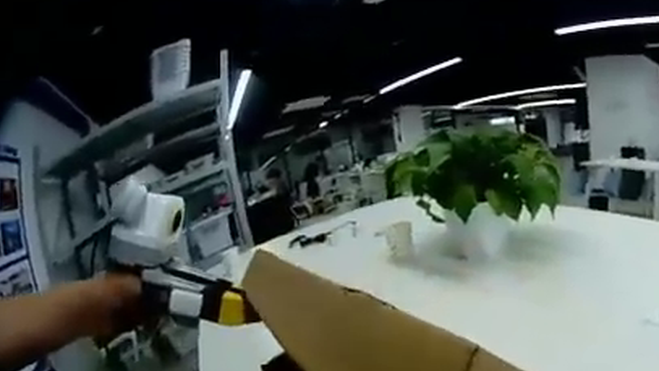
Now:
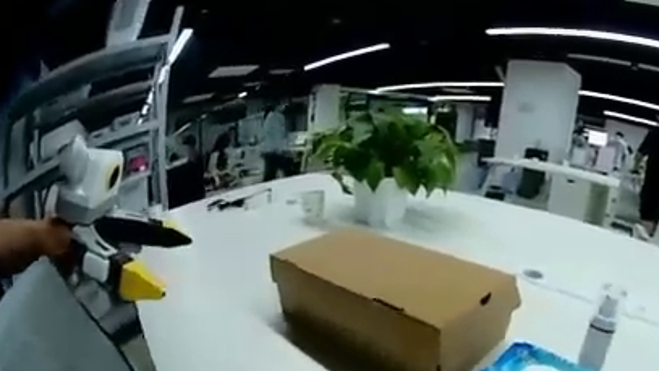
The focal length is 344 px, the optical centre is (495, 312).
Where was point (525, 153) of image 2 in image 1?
[621, 152]
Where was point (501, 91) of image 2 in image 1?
[584, 92]
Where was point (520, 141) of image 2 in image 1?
[613, 141]
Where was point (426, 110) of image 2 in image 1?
[514, 120]
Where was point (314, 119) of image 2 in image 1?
[402, 139]
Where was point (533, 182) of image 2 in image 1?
[634, 182]
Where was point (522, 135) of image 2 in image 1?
[614, 134]
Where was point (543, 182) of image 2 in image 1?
[644, 181]
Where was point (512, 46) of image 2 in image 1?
[585, 43]
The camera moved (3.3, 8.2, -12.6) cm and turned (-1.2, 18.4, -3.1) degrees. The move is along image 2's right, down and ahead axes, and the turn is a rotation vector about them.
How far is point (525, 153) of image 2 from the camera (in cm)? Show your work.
Match in image 1: (621, 152)
Lens distortion: too large to triangulate
Estimated depth ≈ 511.3 cm
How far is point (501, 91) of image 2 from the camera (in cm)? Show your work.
Match in image 1: (584, 92)
Lens distortion: too large to triangulate
Estimated depth ≈ 518.0 cm
